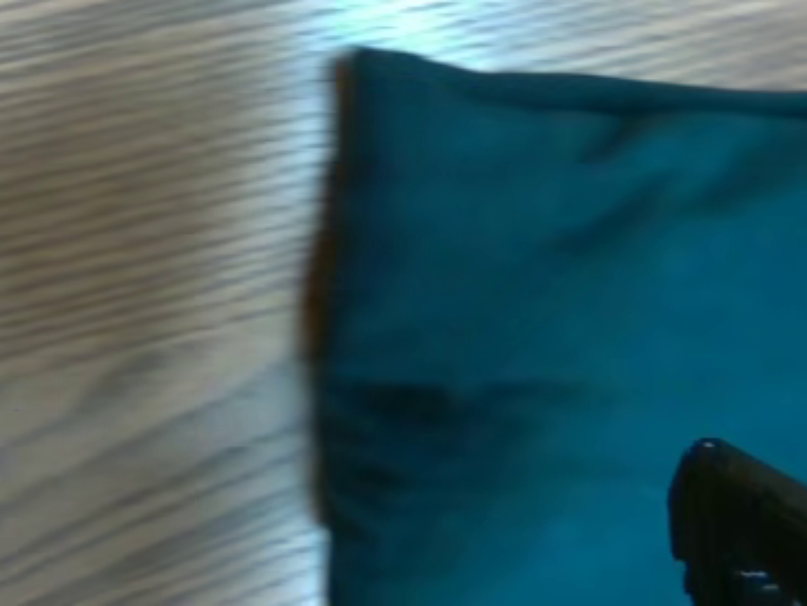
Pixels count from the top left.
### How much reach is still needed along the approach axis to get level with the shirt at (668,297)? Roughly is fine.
Approx. 94 mm.

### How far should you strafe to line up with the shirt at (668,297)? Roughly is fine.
Best guess: 90 mm right.

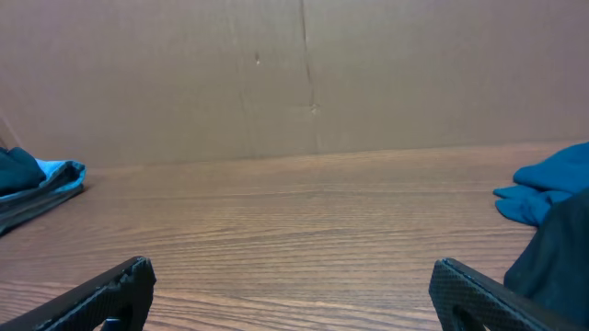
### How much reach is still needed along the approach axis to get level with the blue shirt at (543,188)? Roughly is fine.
Approx. 275 mm.

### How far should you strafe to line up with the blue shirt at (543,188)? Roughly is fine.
Best guess: 332 mm right.

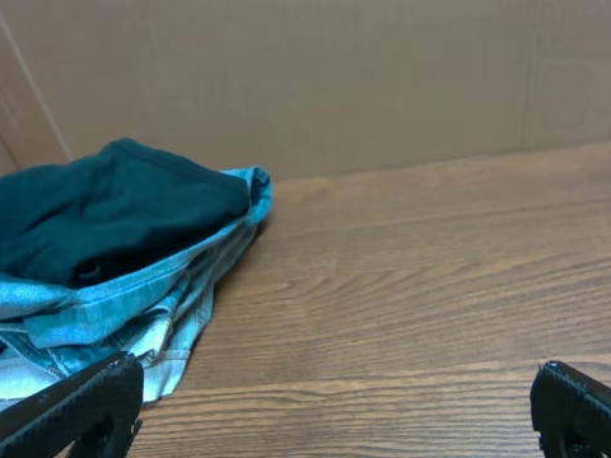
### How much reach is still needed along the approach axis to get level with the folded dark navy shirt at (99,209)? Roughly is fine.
Approx. 224 mm.

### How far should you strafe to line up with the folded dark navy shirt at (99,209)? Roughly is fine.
Best guess: 189 mm left.

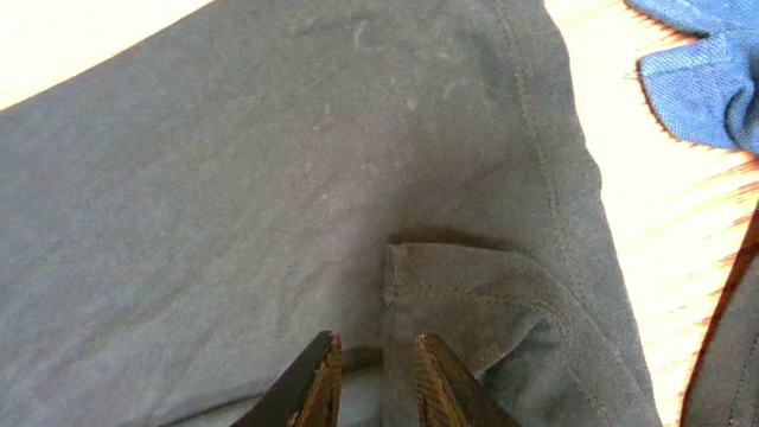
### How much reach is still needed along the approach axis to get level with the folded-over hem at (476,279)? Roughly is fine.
Approx. 62 mm.

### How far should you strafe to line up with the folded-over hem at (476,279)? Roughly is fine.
Best guess: 41 mm right.

